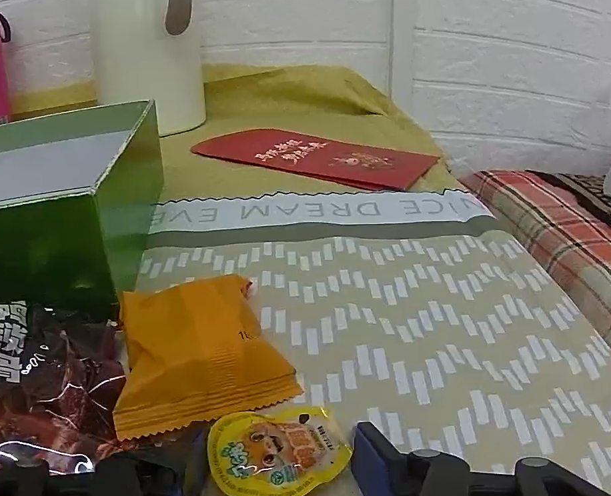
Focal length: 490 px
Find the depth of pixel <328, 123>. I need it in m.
0.571 metres
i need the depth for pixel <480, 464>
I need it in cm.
15.3 centimetres
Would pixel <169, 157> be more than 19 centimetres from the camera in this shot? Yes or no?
Yes
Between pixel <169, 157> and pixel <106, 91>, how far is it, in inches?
6.3 inches
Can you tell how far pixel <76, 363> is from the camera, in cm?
16.5 centimetres
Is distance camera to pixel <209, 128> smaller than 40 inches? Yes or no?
Yes
